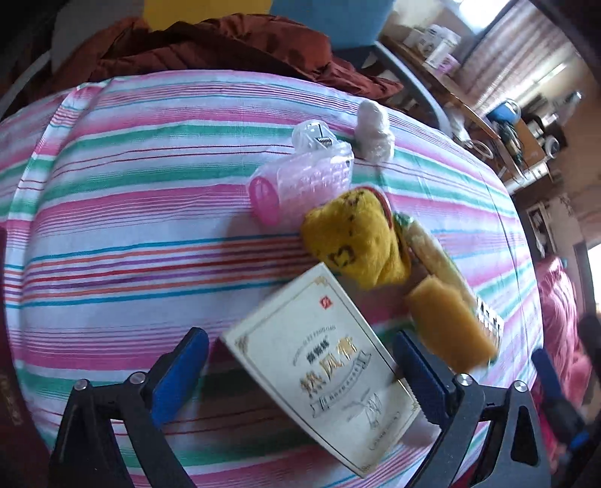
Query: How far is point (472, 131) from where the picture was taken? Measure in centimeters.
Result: Point (472, 131) sits about 75.9 centimeters away.
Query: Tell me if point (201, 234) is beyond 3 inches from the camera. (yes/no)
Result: Yes.
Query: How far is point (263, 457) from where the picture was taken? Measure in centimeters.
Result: Approximately 10.1 centimeters.
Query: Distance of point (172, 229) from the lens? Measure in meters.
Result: Maybe 0.126 meters.
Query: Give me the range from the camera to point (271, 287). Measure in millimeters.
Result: Somewhere near 138 millimeters.
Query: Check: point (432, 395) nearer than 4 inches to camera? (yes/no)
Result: Yes.
